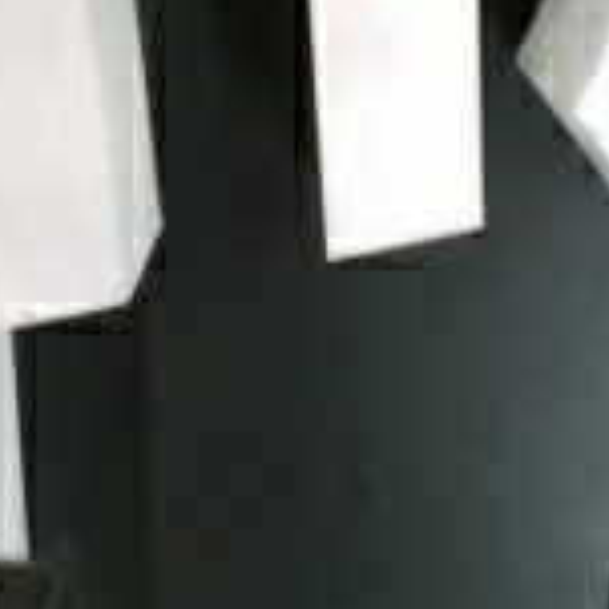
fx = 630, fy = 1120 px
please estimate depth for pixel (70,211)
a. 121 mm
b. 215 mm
a.

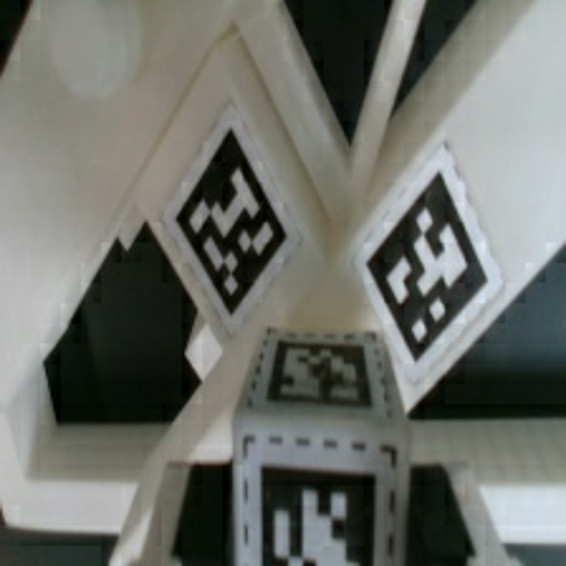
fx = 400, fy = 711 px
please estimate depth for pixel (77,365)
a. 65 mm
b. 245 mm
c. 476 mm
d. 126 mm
b.

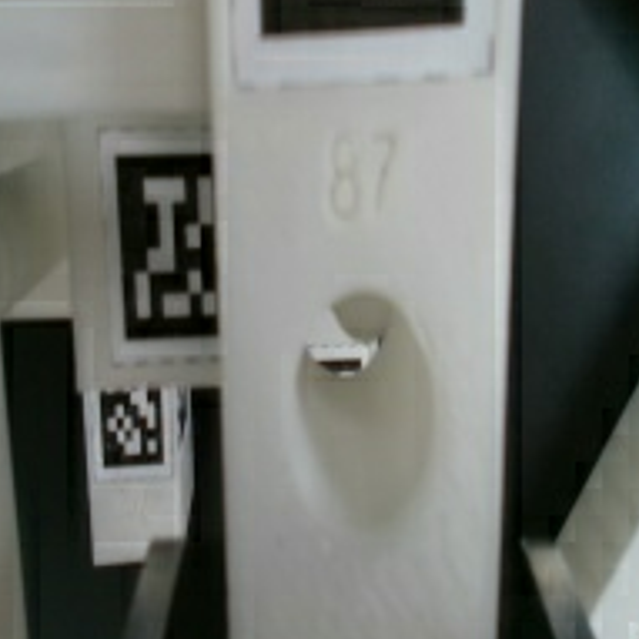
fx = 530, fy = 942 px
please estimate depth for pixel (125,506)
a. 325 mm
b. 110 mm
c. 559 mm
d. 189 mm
d.

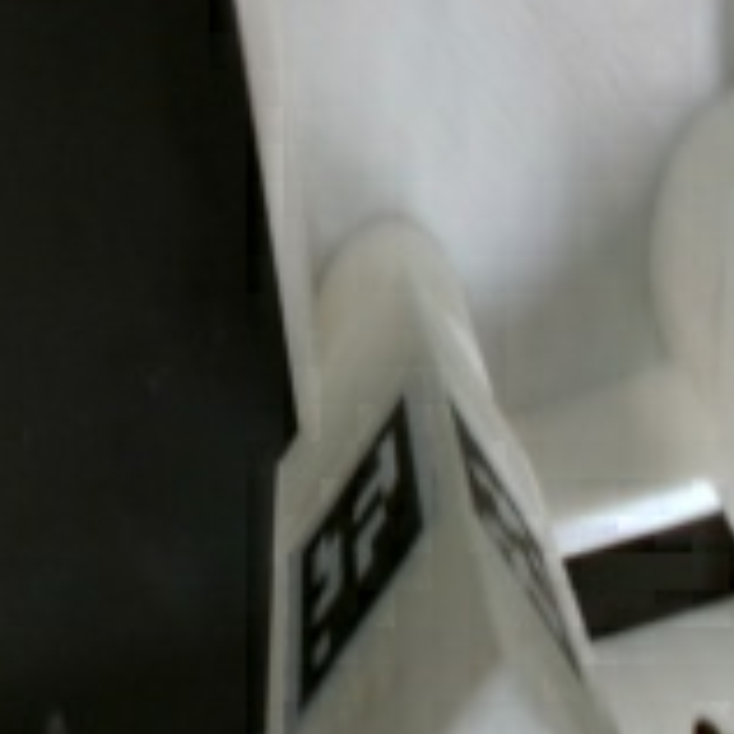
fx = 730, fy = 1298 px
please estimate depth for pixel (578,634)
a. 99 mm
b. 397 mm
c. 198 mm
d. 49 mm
a.

